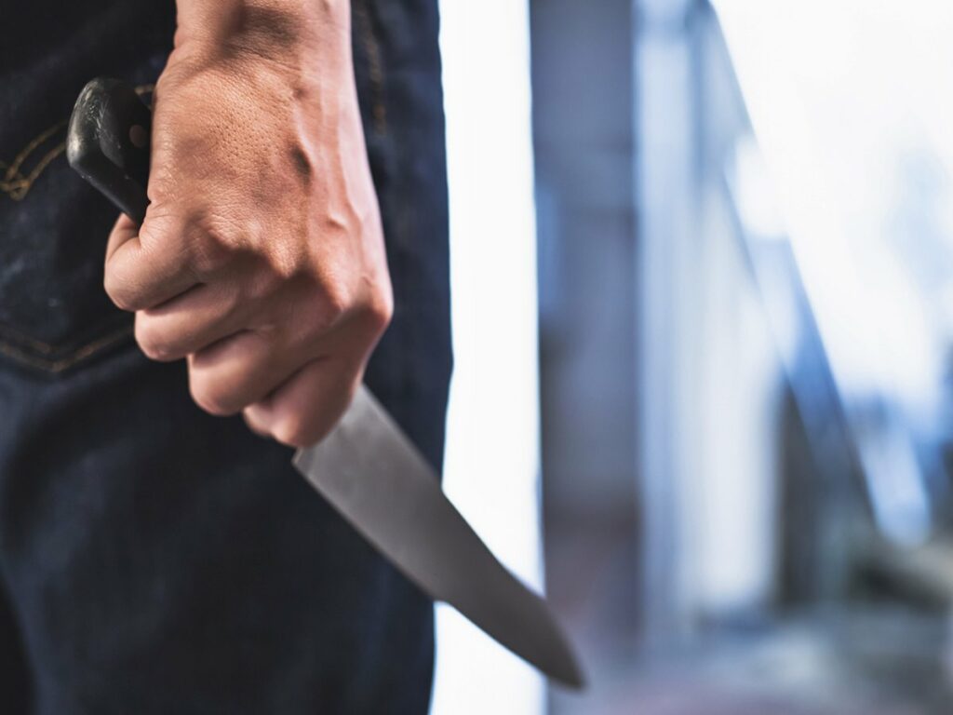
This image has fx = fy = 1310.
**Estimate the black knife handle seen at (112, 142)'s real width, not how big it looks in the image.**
Close to 2.4 cm.

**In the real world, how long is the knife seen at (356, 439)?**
26.2 cm or so.

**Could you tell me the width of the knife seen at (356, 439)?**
Best guess: 3.5 cm.

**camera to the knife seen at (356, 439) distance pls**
43.9 cm or so.

